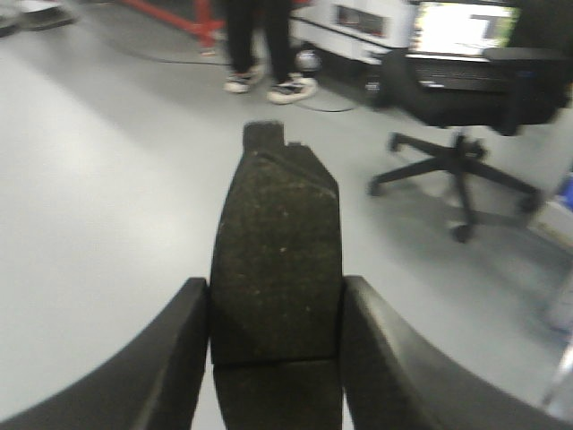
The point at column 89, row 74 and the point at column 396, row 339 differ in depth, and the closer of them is the point at column 396, row 339.
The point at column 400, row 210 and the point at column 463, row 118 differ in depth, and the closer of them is the point at column 463, row 118.
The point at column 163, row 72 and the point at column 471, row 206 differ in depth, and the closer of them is the point at column 471, row 206.
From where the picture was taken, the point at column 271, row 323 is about 0.11 meters away.
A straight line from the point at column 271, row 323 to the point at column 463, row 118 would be 1.37 meters long.
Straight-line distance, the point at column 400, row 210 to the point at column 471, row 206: 0.25 meters.
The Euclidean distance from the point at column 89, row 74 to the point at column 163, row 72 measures 0.41 meters.
